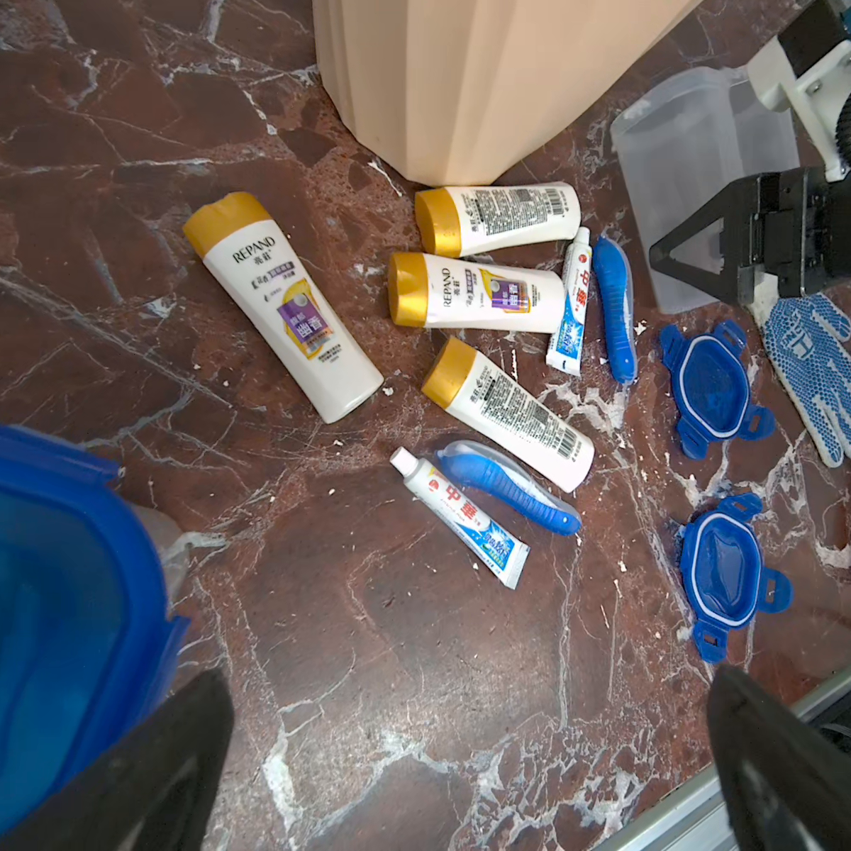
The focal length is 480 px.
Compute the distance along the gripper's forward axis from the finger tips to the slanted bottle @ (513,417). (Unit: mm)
about 202 mm
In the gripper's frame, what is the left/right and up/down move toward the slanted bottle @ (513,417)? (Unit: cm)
right by 3.0 cm, down by 4.1 cm
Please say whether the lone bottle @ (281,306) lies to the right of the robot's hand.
no
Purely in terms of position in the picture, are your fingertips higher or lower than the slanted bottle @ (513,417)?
lower
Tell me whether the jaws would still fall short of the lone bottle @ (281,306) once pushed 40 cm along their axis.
no
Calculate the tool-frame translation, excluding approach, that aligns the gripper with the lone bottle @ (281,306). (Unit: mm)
left by 94 mm, up by 28 mm
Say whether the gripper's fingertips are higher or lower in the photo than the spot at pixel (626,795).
higher
